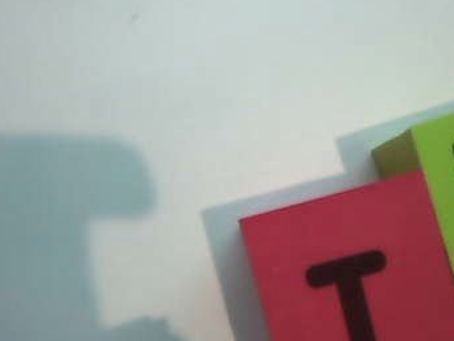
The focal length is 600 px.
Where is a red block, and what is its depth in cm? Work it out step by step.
Location: (351, 266)
Endpoints: (265, 315), (447, 265)
Apparent span = sqrt((447 - 265)**2 + (315 - 265)**2) = 189 px
Physical span ~ 4.9 cm
Depth = focal length * physical span / apparent span = 600 * 4.9 / 189 = 15.6 cm
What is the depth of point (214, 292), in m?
0.20
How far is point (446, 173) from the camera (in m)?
0.16
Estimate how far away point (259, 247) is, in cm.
15.3
